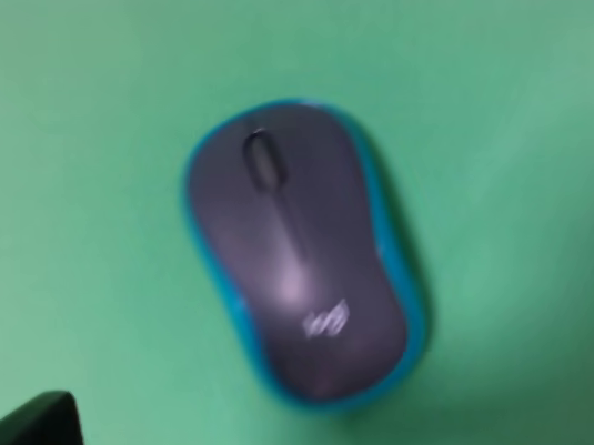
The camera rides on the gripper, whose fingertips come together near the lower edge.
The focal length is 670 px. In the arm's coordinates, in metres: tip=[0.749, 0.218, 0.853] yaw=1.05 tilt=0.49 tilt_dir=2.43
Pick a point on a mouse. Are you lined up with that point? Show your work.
Mouse: pixel (293, 232)
Where the gripper would land: (331, 399)
Error right in the picture ≈ -0.009 m
Error up in the picture ≈ 0.042 m
Picture right, in the arm's axes = (cos(yaw), sin(yaw)) = (cos(1.05), sin(1.05)) = (0.498, 0.867)
Picture up, in the arm's axes = (-sin(yaw), cos(yaw)) = (-0.867, 0.498)
Move = error right * picture right + error up * picture up = -0.009 * (0.498, 0.867) + 0.042 * (-0.867, 0.498) = (-0.041, 0.013) m
Target = tip + move = (0.749, 0.218) + (-0.041, 0.013) = (0.708, 0.231) m
Distance to move = sqrt((-0.041)^2 + 0.013^2) = 0.043 m
Lined up (within 0.02 m)? 0.043 >= 0.02, so no
